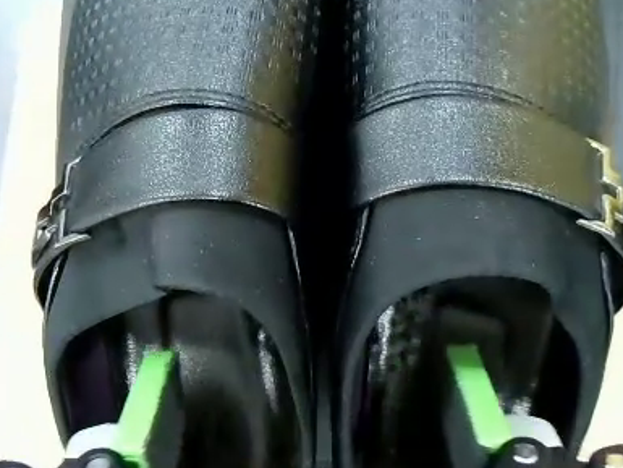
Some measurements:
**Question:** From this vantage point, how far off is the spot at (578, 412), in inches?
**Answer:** 5.1 inches

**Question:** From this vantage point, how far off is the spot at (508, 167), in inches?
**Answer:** 4.5 inches

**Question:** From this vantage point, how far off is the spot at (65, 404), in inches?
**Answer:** 5.1 inches

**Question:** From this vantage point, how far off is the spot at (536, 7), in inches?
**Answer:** 4.8 inches

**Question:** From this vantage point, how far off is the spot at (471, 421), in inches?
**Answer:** 4.5 inches

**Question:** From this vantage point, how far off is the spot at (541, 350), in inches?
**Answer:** 5.3 inches

